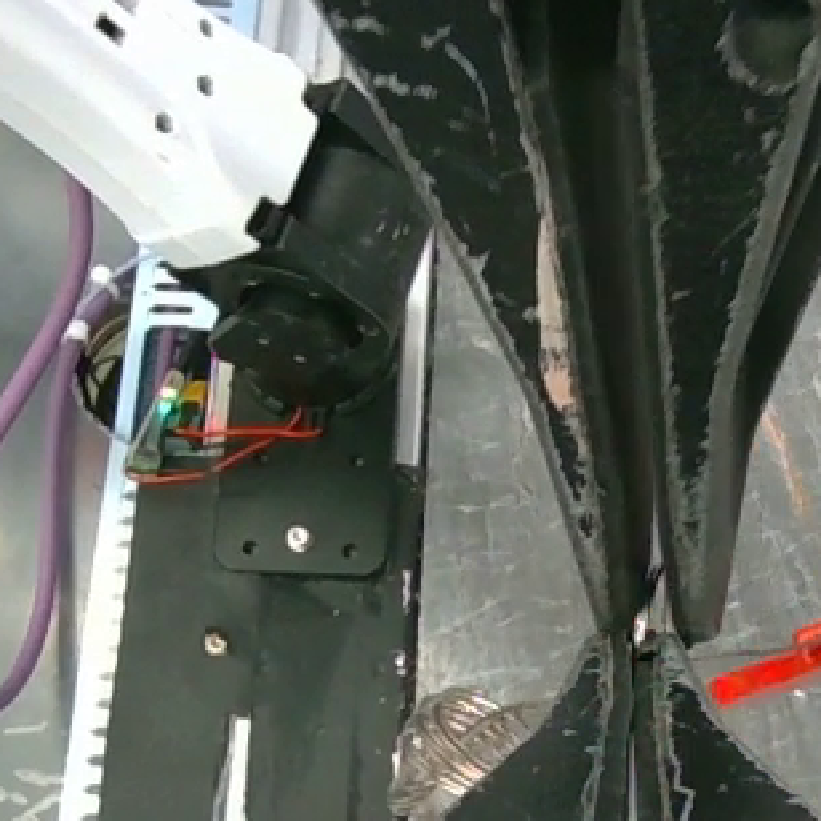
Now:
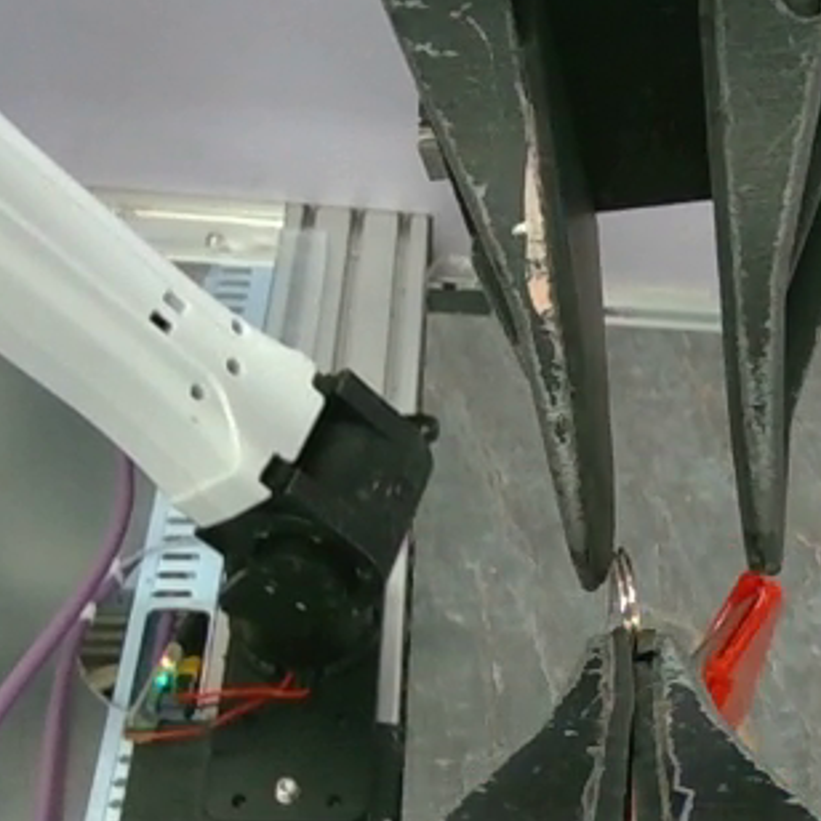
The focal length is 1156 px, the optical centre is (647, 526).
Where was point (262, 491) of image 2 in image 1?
[248, 243]
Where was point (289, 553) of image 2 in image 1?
[280, 308]
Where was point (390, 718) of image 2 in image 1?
[410, 458]
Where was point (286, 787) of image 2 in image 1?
[298, 536]
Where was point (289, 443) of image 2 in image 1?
[277, 184]
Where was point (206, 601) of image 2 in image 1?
[207, 324]
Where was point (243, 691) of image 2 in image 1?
[250, 431]
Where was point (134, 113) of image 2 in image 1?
out of view
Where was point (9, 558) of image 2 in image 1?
out of view
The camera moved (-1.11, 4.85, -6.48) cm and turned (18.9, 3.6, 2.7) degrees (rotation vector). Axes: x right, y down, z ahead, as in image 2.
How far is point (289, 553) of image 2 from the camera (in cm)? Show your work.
Match in image 1: (280, 308)
Lens distortion: small
Without the rotation = (280, 308) rotated by (-18.9, -3.6, -2.7) degrees = (199, 712)
Parallax in y = 712 − 553 = 159 px
Pixels from centre = 712 − 526 = 186 px
Depth = (focal length × move down − pixels from centre × move ahead) / parallax = (1156 × 4.85 − 186 × (-6.48)) / 159 = (5606.6 − (-1205.28)) / 159 = 6811.88 / 159 = 42.8 cm
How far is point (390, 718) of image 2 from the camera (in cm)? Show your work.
Match in image 1: (410, 458)
Lens distortion: small
Without the rotation = (410, 458) rotated by (-18.9, -3.6, -2.7) degrees = (328, 863)
Parallax in y = 863 − 718 = 145 px
Pixels from centre = 863 − 526 = 337 px
Depth = (focal length × move down − pixels from centre × move ahead) / parallax = (1156 × 4.85 − 337 × (-6.48)) / 145 = (5606.6 − (-2183.76)) / 145 = 7790.36 / 145 = 53.7 cm
